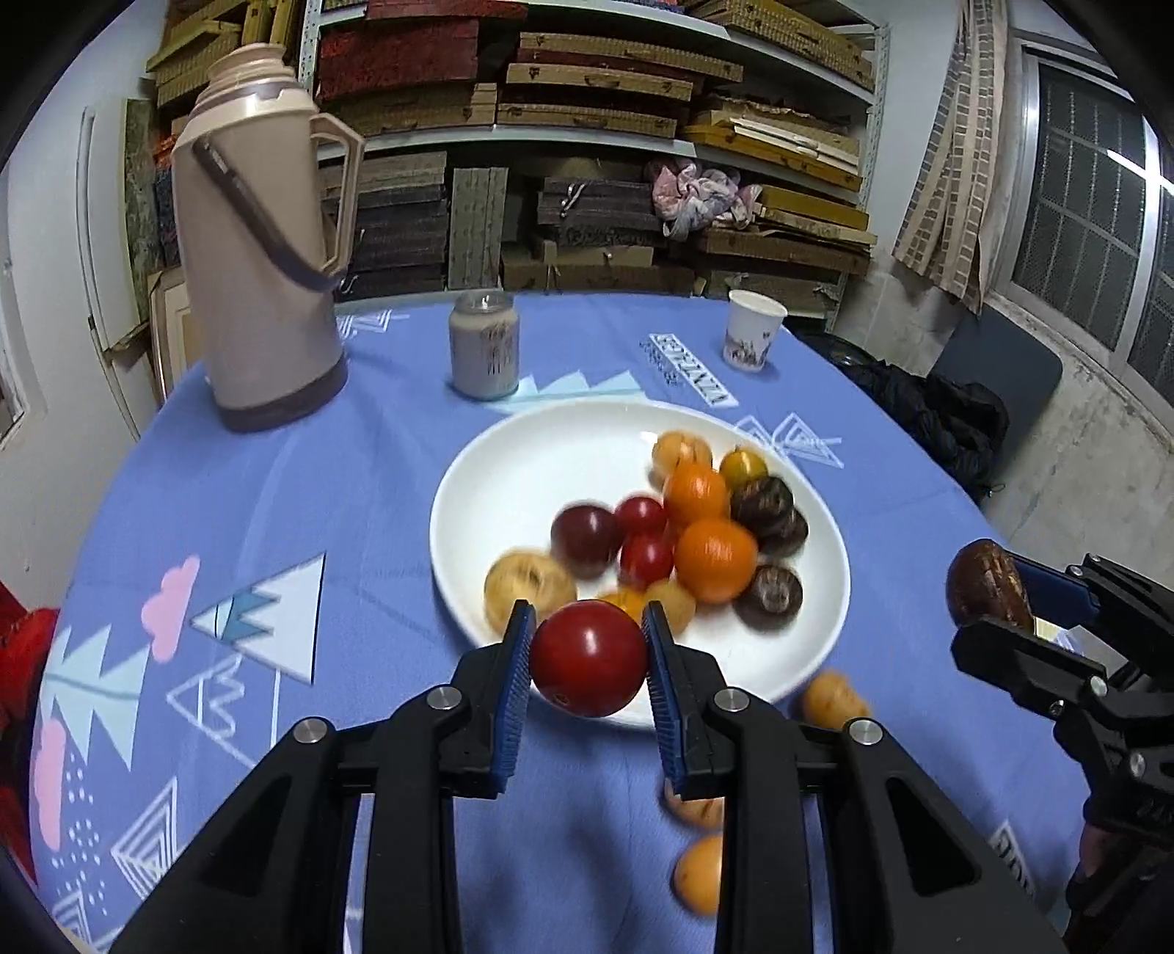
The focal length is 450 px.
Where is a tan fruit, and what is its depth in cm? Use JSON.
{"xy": [536, 577], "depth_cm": 21.0}
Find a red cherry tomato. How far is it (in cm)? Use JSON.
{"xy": [588, 654], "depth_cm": 9.9}
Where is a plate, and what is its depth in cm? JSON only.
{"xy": [540, 461], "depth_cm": 32.3}
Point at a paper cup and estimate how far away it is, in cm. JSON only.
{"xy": [756, 316], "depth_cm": 45.7}
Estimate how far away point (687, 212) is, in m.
1.114
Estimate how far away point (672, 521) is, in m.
0.271
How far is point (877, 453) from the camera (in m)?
0.407
